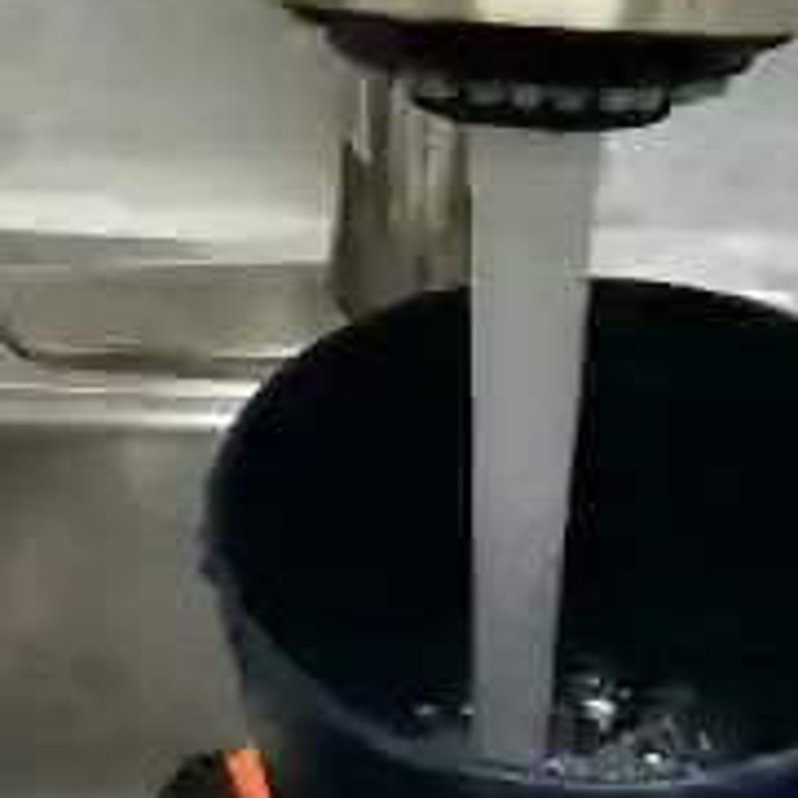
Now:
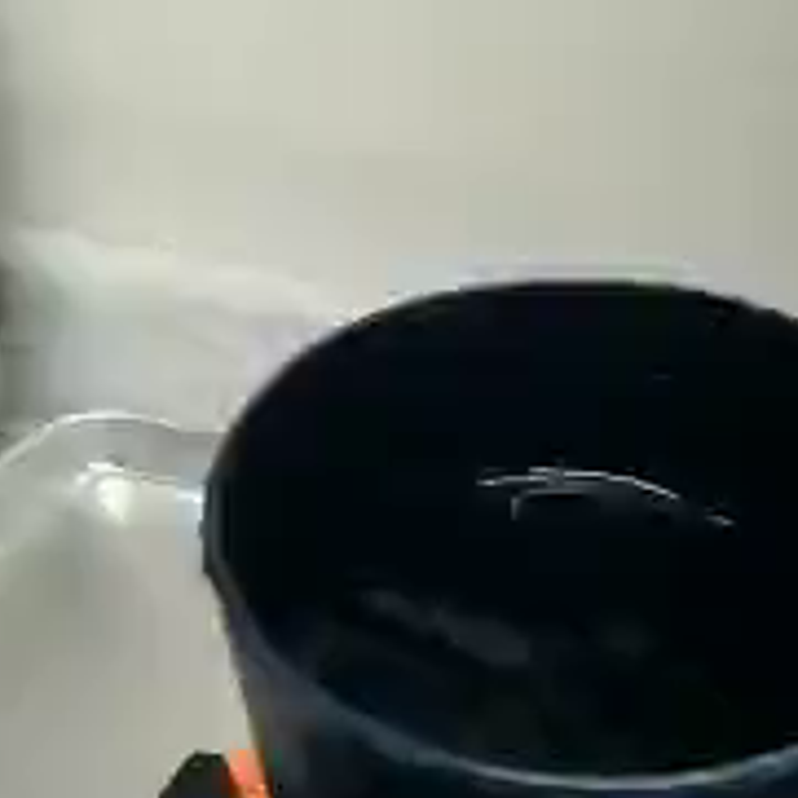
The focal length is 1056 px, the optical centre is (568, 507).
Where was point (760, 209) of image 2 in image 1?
out of view
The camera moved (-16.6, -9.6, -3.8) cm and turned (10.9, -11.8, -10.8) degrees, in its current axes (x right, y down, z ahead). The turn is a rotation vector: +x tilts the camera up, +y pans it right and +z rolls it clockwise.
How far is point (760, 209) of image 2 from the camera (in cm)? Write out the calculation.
In image 1: out of view, so can't triangulate
Depth ≈ 42.4 cm
